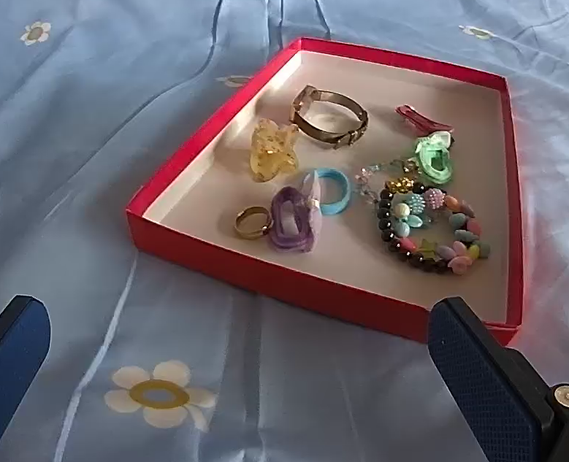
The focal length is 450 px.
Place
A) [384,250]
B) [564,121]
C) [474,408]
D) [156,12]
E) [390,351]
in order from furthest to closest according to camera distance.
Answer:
1. [156,12]
2. [564,121]
3. [384,250]
4. [390,351]
5. [474,408]

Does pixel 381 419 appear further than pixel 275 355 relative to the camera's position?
No

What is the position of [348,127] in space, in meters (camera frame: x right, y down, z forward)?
(0.051, -0.081, 0.347)

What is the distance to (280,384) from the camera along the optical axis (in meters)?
0.195

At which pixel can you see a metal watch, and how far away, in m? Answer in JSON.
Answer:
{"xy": [329, 115], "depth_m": 0.360}

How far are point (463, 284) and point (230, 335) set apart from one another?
127 millimetres

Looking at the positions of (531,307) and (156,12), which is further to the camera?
(156,12)

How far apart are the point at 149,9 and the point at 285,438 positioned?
0.527 meters

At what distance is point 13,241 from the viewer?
0.248 m

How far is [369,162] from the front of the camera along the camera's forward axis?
315 millimetres

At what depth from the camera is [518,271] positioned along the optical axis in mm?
212

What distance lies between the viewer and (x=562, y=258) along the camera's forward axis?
237 millimetres

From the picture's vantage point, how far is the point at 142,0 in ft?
1.664

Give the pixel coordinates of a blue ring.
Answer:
(331, 190)

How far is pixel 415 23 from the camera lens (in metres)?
0.493

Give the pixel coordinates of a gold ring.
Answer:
[252, 220]

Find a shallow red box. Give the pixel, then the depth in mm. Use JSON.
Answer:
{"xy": [319, 287], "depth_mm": 208}

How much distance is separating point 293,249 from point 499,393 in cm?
17.8

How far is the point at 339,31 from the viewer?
0.464 m

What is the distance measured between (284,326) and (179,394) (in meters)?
0.061

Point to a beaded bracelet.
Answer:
(435, 228)

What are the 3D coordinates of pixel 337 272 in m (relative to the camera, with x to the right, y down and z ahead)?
(0.028, 0.023, 0.242)
